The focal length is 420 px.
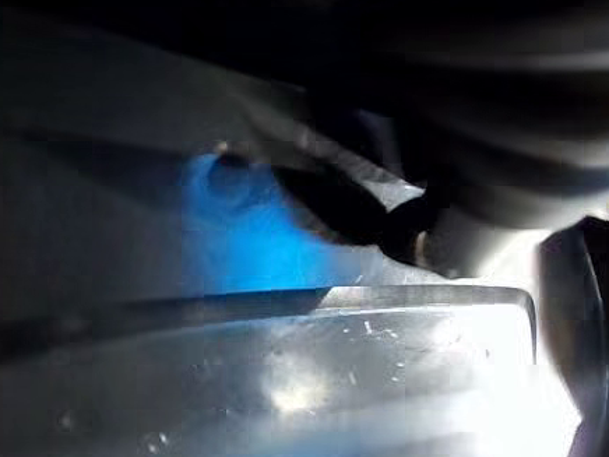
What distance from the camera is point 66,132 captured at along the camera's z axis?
0.069 meters

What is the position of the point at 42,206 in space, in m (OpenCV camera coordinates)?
(-0.043, -0.004, 0.068)

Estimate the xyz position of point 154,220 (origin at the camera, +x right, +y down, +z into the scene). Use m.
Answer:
(-0.028, -0.002, 0.077)

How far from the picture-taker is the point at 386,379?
9.4cm

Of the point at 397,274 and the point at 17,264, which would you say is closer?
the point at 17,264

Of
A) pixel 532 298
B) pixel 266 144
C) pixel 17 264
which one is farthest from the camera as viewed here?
pixel 532 298

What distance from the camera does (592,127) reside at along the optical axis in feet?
0.193

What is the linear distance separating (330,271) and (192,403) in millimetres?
41

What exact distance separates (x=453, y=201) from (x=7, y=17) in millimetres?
79

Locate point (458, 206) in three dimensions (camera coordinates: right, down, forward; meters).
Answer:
(0.028, -0.004, 0.079)

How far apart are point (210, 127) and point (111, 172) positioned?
20 mm

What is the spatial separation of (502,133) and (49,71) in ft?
0.228

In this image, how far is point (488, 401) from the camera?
106 millimetres

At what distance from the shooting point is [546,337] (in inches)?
4.88

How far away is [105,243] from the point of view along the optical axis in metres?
0.072

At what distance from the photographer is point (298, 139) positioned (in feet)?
0.320

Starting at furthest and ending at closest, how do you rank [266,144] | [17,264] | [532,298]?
[532,298] → [266,144] → [17,264]

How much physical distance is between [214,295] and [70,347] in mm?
27

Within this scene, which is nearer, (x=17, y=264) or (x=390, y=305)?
(x=17, y=264)

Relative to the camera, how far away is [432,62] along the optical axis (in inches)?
2.83

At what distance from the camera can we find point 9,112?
0.065 meters

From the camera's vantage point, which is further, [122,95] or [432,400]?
[432,400]
